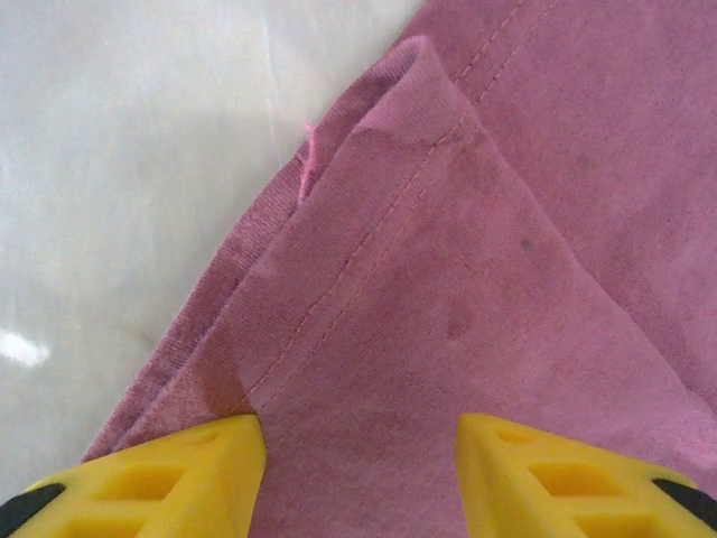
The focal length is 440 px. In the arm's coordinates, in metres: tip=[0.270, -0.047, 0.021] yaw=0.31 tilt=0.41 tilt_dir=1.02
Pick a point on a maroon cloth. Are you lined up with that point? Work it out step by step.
Maroon cloth: pixel (494, 249)
Spot straight below the gripper: (349, 427)
Error right in the image ≈ 0.033 m
Error up in the image ≈ 0.038 m
Image right, in the arm's axes = (cos(yaw), sin(yaw)) = (cos(0.31), sin(0.31)) = (0.952, 0.305)
Image up, in the arm's axes = (-sin(yaw), cos(yaw)) = (-0.305, 0.952)
Move = error right × image right + error up × image up = 0.033 × (0.952, 0.305) + 0.038 × (-0.305, 0.952) = (0.020, 0.046) m
Target = tip + move = (0.270, -0.047) + (0.020, 0.046) = (0.290, -0.001) m
Length of the move = √(0.020² + 0.046²) = 0.050 m
Lined up (within 0.02 m)? 0.050 ≥ 0.02, so no
